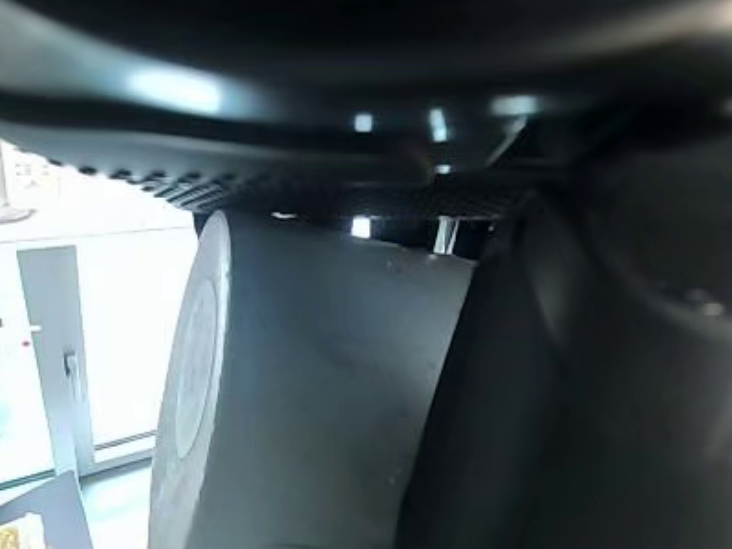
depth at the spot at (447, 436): 6 centimetres
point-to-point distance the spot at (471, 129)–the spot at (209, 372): 5 centimetres
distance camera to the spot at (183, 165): 6 centimetres
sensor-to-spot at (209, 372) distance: 7 centimetres
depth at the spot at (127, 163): 6 centimetres
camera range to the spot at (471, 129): 6 centimetres
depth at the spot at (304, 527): 7 centimetres
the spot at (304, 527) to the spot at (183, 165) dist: 5 centimetres
